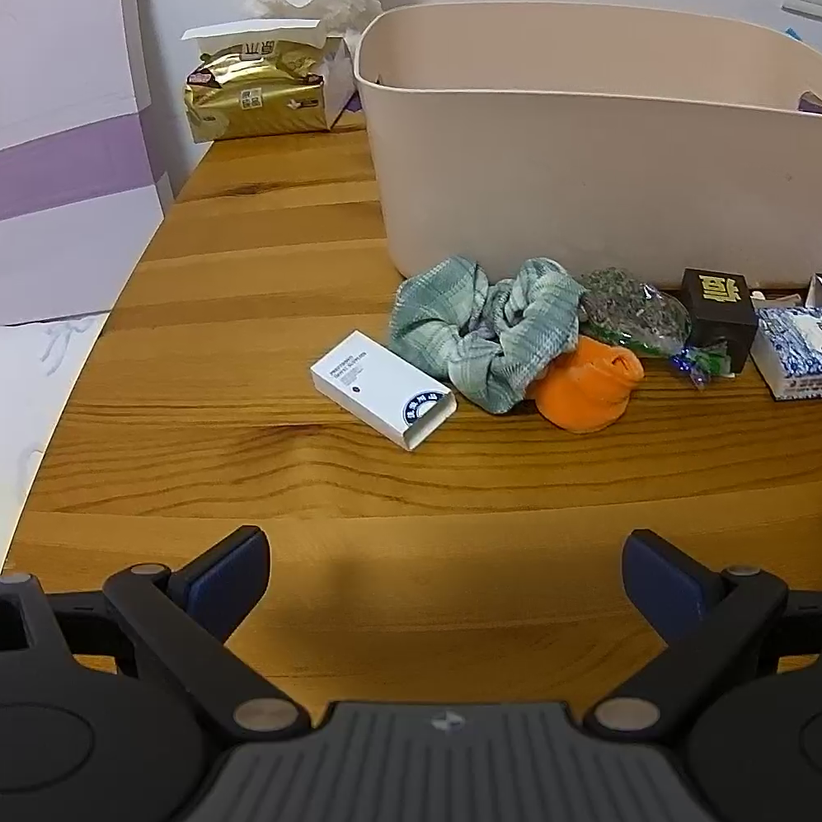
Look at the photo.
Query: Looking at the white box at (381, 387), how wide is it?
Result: To grasp the white box at (381, 387), the gripper must open about 3.3 cm.
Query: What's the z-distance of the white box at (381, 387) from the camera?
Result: In this image, the depth of the white box at (381, 387) is roughly 26.1 cm.
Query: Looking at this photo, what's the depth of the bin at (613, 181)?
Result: The bin at (613, 181) lies at roughly 25.5 cm from the camera.
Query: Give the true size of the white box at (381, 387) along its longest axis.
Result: End to end, the white box at (381, 387) spans about 6.1 cm.
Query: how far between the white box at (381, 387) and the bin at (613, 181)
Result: Measured in 3D, the distance from the white box at (381, 387) to the bin at (613, 181) is 13.7 cm.
